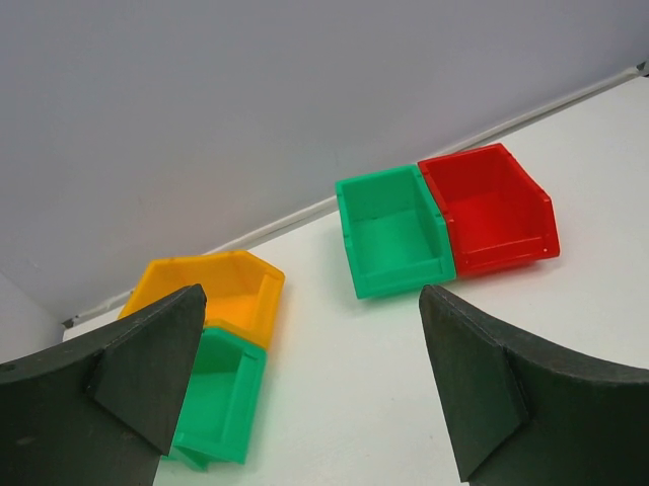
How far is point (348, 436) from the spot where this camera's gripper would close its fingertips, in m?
0.291

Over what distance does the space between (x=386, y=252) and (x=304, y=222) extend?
0.591 feet

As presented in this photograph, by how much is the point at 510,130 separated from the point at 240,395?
2.118 ft

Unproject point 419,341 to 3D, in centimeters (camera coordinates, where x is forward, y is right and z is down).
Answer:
(44.5, 10.3, 10.4)

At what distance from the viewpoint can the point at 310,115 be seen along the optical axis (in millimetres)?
597

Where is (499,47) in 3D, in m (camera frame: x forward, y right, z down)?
(0.648, 0.284, -0.333)

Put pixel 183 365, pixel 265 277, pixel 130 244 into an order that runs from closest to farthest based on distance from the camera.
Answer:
pixel 183 365 → pixel 265 277 → pixel 130 244

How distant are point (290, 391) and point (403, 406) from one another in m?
0.123

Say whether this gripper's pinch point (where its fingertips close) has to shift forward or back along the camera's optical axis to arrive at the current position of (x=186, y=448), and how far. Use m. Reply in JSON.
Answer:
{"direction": "forward", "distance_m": 0.195}

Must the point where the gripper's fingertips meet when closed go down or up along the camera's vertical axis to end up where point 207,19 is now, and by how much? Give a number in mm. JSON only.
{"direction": "up", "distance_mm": 295}

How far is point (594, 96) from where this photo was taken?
72.4cm

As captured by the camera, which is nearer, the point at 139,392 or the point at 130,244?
the point at 139,392

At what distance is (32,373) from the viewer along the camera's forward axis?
0.070 metres

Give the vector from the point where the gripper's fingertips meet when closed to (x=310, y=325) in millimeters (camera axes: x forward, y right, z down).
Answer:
(346, -15, 80)

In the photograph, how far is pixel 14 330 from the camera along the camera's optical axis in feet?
1.740

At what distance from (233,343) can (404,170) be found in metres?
0.326

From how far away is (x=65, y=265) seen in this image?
58.7cm

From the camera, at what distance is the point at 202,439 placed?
0.352m

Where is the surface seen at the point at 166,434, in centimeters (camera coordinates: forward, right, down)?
(11.4, -4.7, 5.4)

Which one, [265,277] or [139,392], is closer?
[139,392]

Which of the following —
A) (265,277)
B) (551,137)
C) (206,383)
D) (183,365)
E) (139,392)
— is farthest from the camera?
(551,137)

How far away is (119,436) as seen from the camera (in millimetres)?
89

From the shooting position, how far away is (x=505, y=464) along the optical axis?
81mm

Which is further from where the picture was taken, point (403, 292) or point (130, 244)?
point (130, 244)

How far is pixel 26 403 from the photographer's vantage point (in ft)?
0.203

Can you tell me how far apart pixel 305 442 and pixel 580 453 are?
372 millimetres

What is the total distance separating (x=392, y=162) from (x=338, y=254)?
22.6 centimetres
